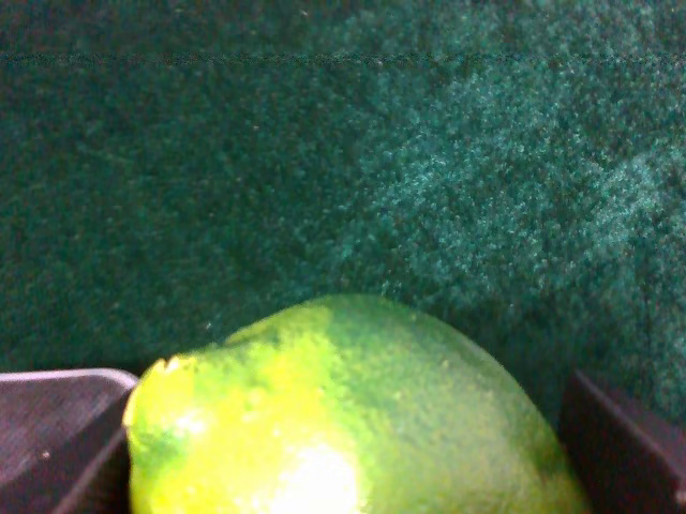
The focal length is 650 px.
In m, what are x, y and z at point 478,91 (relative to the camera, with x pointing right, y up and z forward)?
(0.055, 0.066, 0.265)

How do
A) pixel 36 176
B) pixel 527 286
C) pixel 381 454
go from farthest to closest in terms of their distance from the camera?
pixel 527 286 → pixel 36 176 → pixel 381 454

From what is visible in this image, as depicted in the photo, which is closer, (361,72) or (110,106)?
(110,106)

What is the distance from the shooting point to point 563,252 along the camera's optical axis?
25.4 cm

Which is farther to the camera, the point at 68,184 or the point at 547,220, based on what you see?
the point at 547,220

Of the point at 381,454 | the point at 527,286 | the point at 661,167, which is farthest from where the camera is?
the point at 661,167

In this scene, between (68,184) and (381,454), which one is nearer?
(381,454)

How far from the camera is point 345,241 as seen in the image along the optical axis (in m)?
0.239

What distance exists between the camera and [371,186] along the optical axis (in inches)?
9.70

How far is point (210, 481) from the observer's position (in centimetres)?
7.8

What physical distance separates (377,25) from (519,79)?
0.062 metres

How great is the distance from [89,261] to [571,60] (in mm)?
208

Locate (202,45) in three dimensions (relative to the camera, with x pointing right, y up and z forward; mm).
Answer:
(-53, 79, 249)

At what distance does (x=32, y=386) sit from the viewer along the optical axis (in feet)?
0.606

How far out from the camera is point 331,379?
84 millimetres

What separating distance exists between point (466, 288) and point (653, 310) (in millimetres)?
75

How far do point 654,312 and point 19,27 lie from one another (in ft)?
0.854

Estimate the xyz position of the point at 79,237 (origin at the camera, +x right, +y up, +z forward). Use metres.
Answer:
(-0.088, 0.006, 0.222)

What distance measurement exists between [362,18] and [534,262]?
4.68 inches

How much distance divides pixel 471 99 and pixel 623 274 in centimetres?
9.1

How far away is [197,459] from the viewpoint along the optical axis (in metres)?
0.080

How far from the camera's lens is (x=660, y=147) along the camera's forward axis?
273 millimetres

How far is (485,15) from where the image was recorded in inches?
10.82
